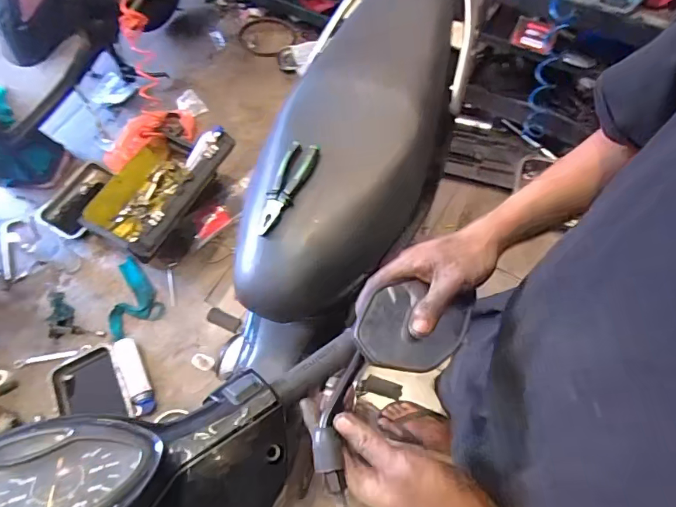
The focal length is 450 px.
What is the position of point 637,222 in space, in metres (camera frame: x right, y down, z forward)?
(0.170, -0.017, 0.254)

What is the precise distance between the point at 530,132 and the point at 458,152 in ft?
0.852

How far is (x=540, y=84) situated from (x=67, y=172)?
6.487ft

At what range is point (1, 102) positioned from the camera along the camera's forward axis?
6.028ft

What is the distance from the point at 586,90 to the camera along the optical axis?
5.495 ft

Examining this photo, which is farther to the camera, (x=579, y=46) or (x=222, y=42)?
(x=222, y=42)

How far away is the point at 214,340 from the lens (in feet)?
5.090

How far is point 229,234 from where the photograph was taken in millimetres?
1715

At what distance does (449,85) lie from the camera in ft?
2.731

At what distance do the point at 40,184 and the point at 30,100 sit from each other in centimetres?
39.1

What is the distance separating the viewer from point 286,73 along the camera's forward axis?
7.101ft

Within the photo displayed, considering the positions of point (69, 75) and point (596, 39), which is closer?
point (596, 39)

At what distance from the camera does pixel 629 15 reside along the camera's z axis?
51.65 inches

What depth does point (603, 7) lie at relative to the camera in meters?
1.288

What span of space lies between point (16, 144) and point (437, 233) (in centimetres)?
174.1

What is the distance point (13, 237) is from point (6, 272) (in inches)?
5.60

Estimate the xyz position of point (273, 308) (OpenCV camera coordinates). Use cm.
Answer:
(-10.6, 9.0, 73.1)

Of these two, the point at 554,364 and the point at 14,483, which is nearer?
the point at 554,364

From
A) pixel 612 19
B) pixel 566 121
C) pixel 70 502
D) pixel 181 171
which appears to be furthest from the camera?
pixel 181 171

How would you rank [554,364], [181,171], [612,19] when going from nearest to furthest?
1. [554,364]
2. [612,19]
3. [181,171]

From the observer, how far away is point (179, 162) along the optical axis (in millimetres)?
1910

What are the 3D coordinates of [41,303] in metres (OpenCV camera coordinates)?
(-1.130, 0.190, 1.689)

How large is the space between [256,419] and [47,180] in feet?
6.750
